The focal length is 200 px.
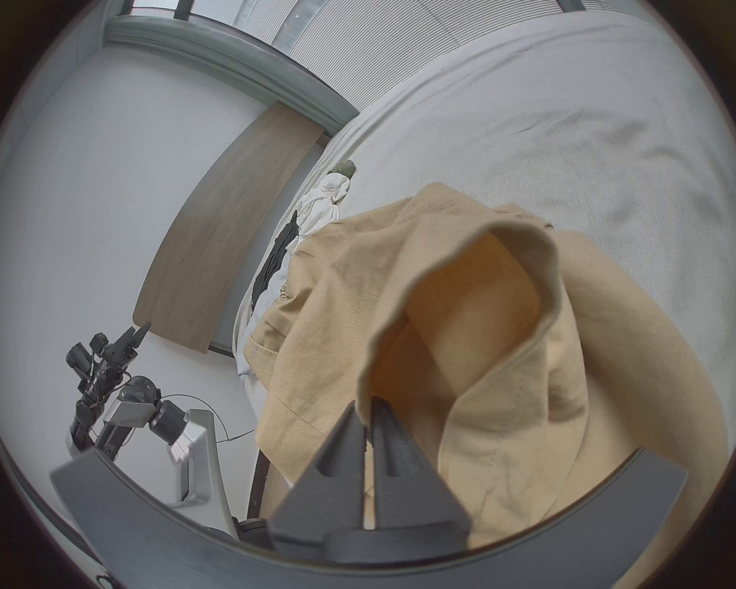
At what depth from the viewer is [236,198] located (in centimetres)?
81.7

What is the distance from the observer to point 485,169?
5.99 inches

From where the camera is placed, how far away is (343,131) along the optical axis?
925mm

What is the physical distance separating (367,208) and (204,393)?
1148mm

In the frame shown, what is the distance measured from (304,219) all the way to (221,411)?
1083 millimetres

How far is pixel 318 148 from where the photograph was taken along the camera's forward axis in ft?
3.867

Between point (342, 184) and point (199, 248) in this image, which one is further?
point (199, 248)

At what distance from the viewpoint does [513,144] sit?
133mm

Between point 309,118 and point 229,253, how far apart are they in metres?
1.035

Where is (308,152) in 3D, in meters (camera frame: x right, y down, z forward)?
(-0.368, -0.886, 1.041)

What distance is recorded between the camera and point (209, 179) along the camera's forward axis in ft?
2.395

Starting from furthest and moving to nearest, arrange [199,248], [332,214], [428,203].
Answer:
[199,248]
[332,214]
[428,203]

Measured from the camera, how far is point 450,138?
0.682ft

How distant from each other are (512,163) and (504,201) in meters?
0.047

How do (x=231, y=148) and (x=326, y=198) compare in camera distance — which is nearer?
(x=326, y=198)

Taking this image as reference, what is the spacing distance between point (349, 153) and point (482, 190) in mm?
542

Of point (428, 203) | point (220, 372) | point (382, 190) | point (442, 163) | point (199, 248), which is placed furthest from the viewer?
point (220, 372)

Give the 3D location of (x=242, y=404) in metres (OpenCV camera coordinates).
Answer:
(-0.684, 0.595, 0.888)

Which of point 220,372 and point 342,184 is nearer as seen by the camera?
point 342,184

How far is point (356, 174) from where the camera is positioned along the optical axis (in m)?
0.415

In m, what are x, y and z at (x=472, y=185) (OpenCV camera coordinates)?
(0.099, -0.103, 0.159)

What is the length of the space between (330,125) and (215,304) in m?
1.270

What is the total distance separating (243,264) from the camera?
882 millimetres
